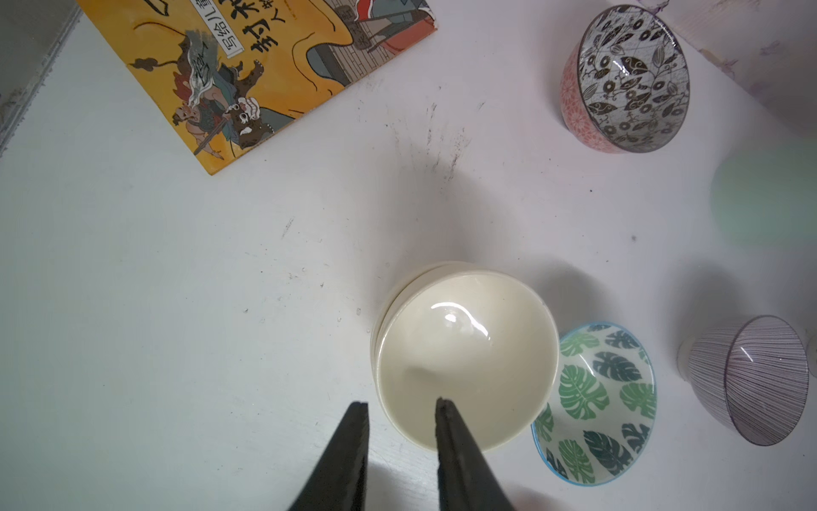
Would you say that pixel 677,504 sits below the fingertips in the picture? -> Yes.
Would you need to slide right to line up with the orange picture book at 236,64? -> no
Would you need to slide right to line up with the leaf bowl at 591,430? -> yes
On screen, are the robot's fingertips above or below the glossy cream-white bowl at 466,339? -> The robot's fingertips appear below the glossy cream-white bowl at 466,339 in the 2D image.
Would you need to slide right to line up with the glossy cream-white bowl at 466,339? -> yes
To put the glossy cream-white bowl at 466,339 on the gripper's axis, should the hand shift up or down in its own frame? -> You'd move down.
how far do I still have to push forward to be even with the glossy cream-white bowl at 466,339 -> About 10.9cm, forward only.
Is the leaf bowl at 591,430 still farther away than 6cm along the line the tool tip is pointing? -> yes
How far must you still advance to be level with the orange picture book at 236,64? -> 19.3cm or so.
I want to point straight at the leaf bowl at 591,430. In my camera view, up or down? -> Looks like down.
